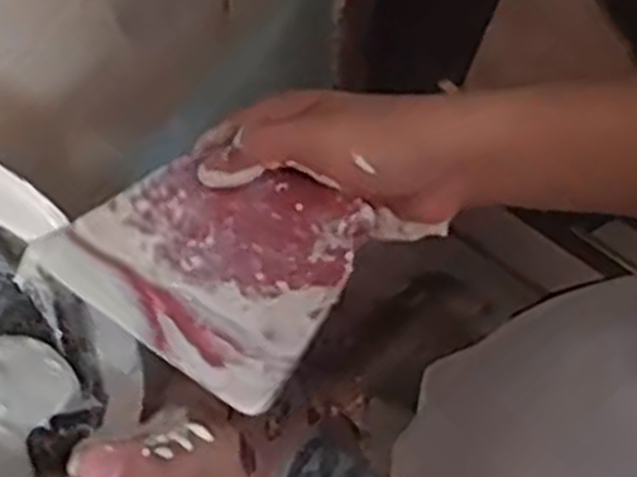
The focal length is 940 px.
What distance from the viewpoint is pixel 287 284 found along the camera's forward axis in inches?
15.02

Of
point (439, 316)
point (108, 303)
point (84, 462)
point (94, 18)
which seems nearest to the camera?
point (84, 462)

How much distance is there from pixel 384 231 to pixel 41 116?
1.106 feet

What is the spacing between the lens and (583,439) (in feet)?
1.236

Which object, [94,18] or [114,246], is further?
[94,18]

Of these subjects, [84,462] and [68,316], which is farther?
[68,316]

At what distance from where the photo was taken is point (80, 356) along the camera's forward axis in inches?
15.33

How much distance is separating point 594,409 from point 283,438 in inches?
57.94

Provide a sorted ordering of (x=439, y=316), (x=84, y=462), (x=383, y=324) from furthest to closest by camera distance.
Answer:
(x=383, y=324), (x=439, y=316), (x=84, y=462)

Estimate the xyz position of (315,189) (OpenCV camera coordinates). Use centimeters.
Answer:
(-0.1, -2.1, 40.9)

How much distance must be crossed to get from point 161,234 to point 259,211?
0.142 ft

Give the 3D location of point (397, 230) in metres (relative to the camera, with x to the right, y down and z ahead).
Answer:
(0.037, -0.004, 0.439)

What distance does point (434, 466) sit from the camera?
0.514 meters

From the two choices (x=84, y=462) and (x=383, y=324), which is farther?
(x=383, y=324)

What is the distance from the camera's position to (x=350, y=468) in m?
1.839

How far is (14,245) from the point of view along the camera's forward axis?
1.300 feet

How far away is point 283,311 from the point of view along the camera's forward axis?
1.224 feet

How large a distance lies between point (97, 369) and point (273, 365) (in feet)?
0.269

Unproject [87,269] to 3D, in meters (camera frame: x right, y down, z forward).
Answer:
(-0.096, 0.013, 0.394)

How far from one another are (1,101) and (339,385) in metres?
1.067

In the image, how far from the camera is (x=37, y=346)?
1.206ft

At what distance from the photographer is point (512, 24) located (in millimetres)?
1184

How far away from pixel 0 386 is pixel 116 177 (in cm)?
59.1
